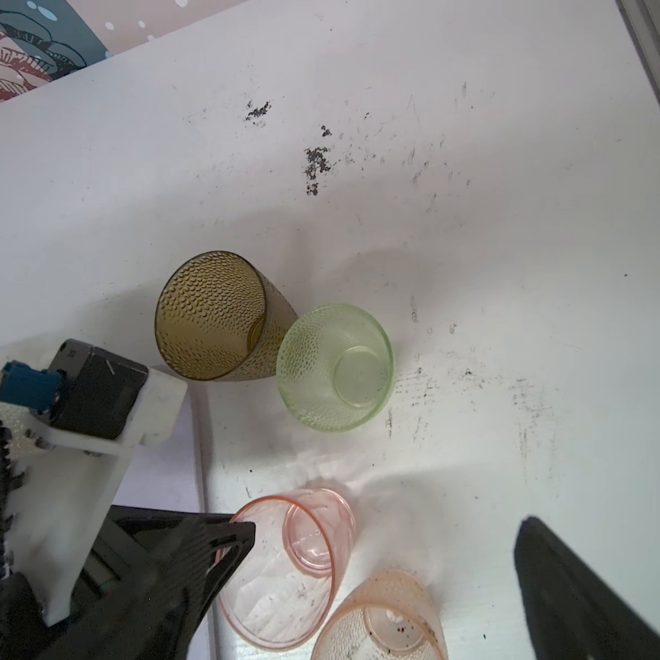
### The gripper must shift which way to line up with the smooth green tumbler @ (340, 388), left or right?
left

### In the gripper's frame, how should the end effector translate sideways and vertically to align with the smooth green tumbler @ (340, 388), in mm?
left 15, down 91

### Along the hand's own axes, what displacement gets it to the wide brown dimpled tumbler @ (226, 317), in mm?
left 104, down 41, forward 204

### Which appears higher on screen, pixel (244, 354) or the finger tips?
pixel (244, 354)

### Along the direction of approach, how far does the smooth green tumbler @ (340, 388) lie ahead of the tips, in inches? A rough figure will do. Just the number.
7

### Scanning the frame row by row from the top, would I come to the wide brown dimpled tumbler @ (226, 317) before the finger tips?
yes

